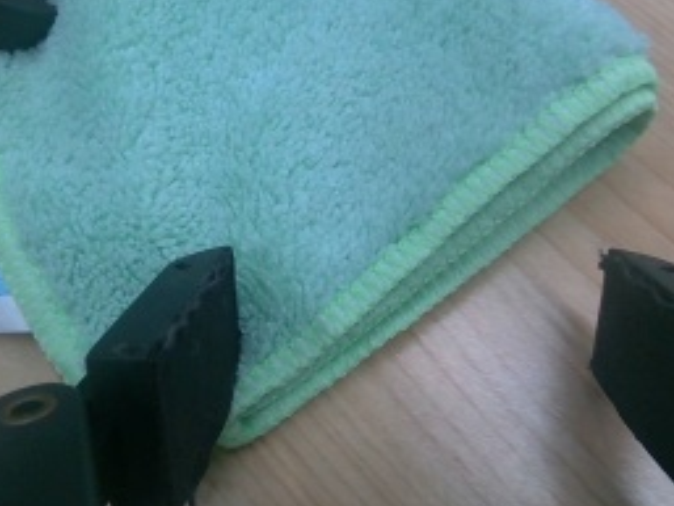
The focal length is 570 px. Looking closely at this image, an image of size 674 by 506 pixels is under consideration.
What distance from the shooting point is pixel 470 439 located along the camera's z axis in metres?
0.102

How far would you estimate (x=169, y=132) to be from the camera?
103mm

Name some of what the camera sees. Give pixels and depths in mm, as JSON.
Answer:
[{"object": "towel", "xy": [274, 108], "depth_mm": 101}]

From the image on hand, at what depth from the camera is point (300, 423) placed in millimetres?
106

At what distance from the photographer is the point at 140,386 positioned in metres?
0.066

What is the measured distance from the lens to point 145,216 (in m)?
0.099

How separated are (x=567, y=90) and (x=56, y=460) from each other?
0.084 m

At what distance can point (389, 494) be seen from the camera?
3.94 inches

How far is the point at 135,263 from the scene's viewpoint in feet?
0.320

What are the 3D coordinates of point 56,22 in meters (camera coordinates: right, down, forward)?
(-0.058, -0.048, 0.121)

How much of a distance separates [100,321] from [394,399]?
2.11 inches

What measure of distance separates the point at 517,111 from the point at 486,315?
4.1cm

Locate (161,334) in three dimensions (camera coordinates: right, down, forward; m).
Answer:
(-0.021, 0.010, 0.070)

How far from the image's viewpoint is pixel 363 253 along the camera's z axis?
0.089 m

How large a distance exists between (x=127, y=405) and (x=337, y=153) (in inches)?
1.99

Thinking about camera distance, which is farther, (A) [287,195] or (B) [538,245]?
(B) [538,245]
